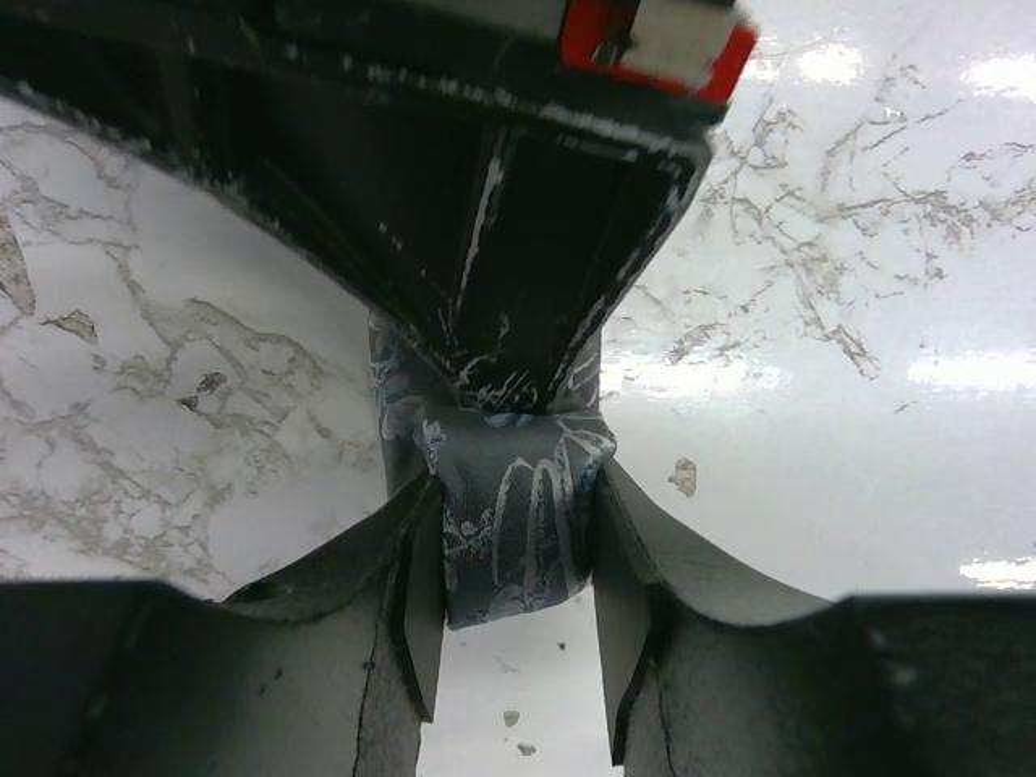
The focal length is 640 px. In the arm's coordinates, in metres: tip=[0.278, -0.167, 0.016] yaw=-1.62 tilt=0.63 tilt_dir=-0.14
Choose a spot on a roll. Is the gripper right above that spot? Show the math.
Roll: pixel (505, 551)
Going straight down, the gripper lands at: (520, 470)
Gap right in the picture ≈ -0.005 m
Gap up in the picture ≈ -0.007 m
Picture right, in the arm's axes = (cos(yaw), sin(yaw)) = (cos(-1.62), sin(-1.62)) = (-0.049, -0.999)
Picture up, in the arm's axes = (-sin(yaw), cos(yaw)) = (0.999, -0.049)
Move = gap right × picture right + gap up × picture up = -0.005 × (-0.049, -0.999) + (-0.007) × (0.999, -0.049) = (-0.007, 0.005) m
New position = tip + move = (0.278, -0.167) + (-0.007, 0.005) = (0.271, -0.162) m
Distance to move = √((-0.007)² + 0.005²) = 0.009 m
Lined up (within 0.02 m)? 0.009 < 0.02, so yes
